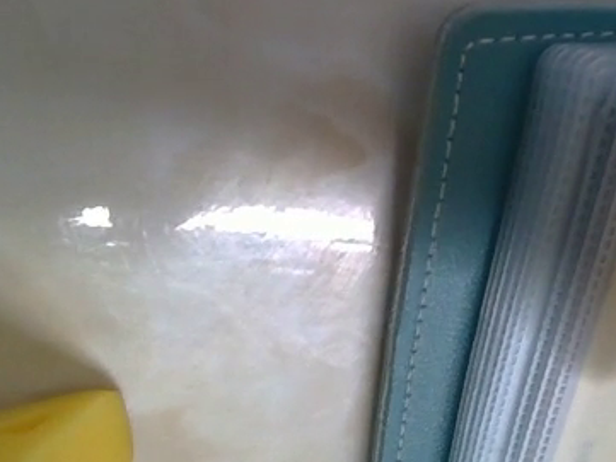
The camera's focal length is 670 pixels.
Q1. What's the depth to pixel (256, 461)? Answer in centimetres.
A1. Around 11.1 cm.

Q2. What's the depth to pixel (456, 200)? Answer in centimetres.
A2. Around 8.9 cm.

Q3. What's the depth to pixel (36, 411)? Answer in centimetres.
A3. Around 9.0 cm.

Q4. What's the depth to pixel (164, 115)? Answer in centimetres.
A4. Around 7.6 cm.

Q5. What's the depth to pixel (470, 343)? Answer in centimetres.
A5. Around 10.4 cm.

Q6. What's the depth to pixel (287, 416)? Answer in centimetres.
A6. Around 10.8 cm.

